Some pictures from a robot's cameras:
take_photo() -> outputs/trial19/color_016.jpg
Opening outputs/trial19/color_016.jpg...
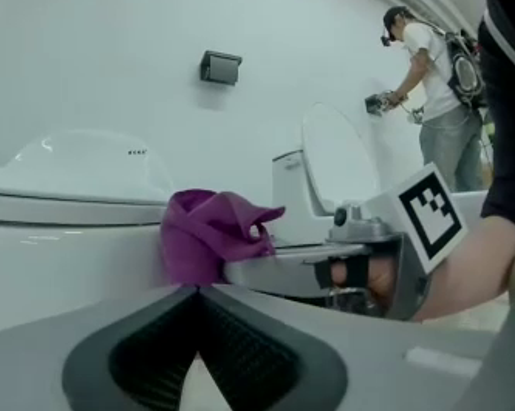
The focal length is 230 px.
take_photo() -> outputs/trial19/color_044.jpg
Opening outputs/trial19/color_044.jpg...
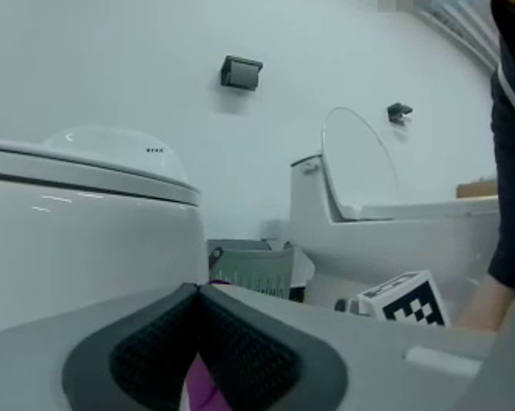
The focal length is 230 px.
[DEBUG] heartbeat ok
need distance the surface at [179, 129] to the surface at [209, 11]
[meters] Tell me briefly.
It comes to 0.727 meters.
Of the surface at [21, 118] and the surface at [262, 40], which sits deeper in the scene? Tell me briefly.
I think the surface at [262, 40].
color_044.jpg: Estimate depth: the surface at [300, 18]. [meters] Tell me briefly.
1.217 meters or so.
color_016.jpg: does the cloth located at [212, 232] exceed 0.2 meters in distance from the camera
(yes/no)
no
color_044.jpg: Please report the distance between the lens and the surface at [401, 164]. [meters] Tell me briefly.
It's 1.459 meters away.
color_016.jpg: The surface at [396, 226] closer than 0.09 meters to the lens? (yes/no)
no
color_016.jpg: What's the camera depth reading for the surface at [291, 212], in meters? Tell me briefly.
About 0.813 meters from the camera.
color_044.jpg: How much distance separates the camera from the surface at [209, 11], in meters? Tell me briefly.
Around 0.979 meters.
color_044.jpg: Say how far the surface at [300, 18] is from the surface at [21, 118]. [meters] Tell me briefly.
That's roughly 1.654 meters.
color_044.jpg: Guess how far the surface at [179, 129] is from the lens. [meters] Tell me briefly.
It's 0.911 meters away.
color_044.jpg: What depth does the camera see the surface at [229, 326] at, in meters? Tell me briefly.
Estimated at 0.087 meters.
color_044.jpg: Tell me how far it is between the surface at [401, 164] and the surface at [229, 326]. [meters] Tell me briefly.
~1.694 meters
